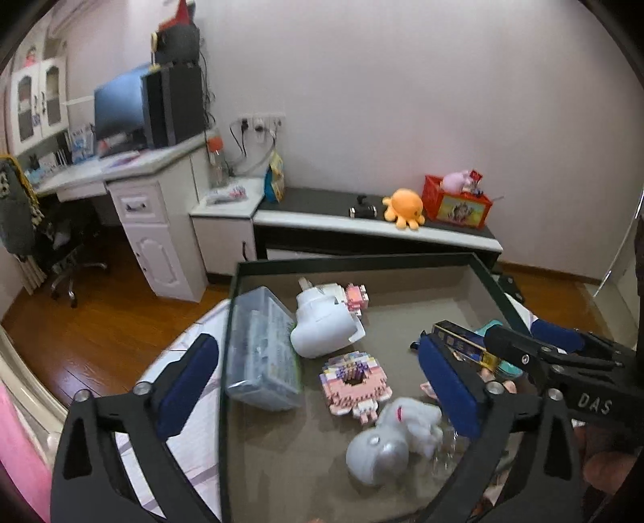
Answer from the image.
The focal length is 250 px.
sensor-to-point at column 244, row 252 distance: 111.1 cm
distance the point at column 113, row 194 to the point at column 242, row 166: 69.2 cm
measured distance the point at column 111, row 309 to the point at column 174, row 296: 44.9 cm
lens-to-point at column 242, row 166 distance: 121.4 cm
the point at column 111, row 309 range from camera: 104.3 cm
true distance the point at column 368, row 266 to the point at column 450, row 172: 121.3 cm
